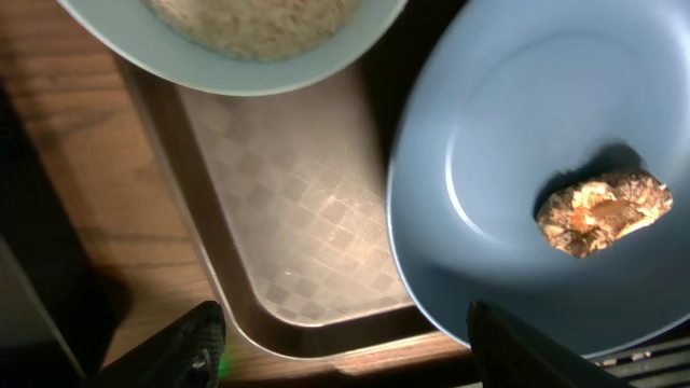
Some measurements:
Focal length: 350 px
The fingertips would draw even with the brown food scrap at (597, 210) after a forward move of 0.089 meters.
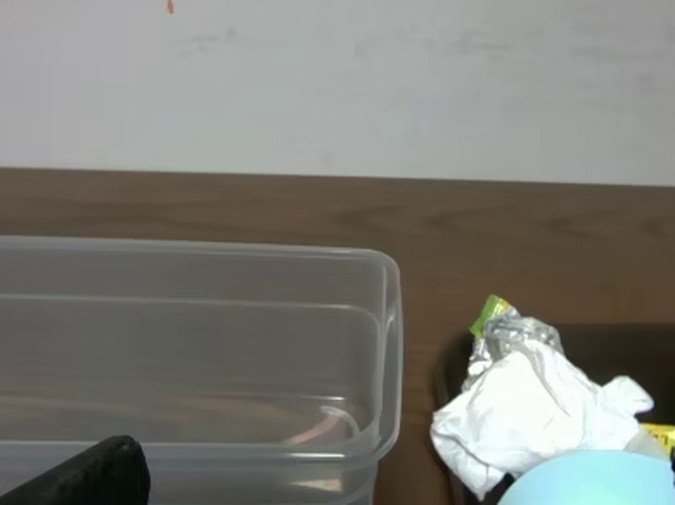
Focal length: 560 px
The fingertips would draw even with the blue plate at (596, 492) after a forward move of 0.104 meters.
